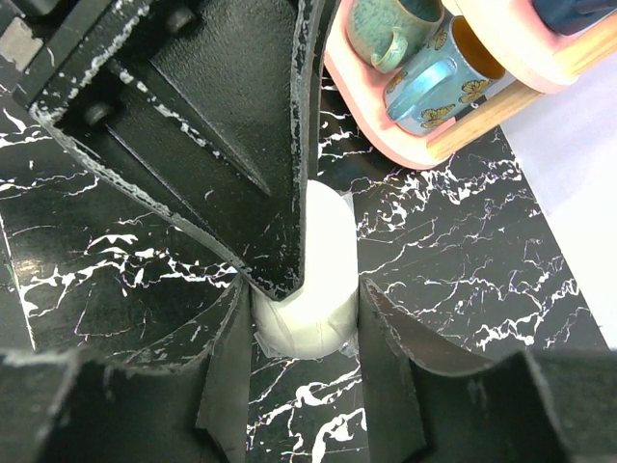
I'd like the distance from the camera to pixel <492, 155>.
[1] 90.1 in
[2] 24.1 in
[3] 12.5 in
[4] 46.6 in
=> 2
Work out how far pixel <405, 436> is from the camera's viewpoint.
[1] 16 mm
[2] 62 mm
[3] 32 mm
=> 2
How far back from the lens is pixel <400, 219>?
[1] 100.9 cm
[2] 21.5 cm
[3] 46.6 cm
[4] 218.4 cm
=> 3
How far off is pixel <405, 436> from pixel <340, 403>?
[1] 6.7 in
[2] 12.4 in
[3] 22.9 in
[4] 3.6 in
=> 2
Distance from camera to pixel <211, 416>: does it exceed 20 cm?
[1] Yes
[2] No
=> 2
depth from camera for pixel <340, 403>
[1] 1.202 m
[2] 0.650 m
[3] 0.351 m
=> 3
